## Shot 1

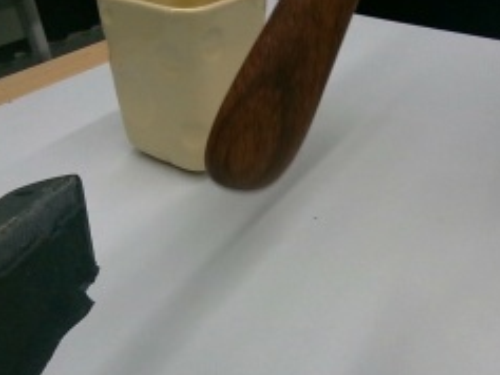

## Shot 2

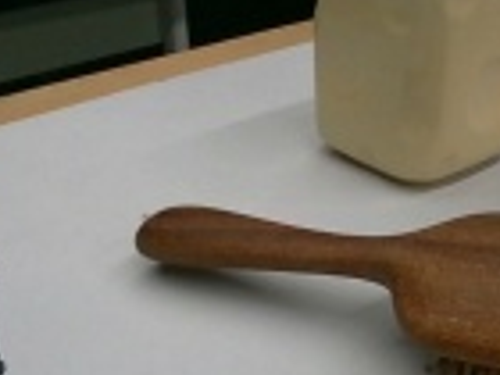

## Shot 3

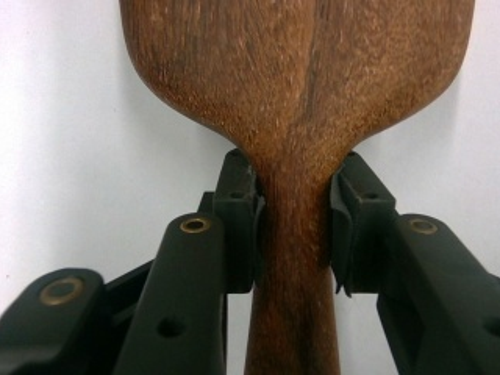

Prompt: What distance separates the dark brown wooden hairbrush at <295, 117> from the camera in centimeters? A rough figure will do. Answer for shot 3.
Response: It's 8 cm away.

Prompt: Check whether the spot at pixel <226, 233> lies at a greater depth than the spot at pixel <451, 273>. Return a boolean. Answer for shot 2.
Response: true

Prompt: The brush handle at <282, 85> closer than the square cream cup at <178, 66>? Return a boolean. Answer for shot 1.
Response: true

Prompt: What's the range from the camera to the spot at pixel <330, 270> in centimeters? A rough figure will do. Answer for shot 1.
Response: 25 cm.

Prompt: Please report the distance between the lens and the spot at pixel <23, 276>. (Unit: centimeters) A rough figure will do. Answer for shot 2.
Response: 31 cm.

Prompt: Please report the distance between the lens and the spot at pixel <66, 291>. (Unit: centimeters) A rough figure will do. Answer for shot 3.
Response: I'd estimate 6 cm.

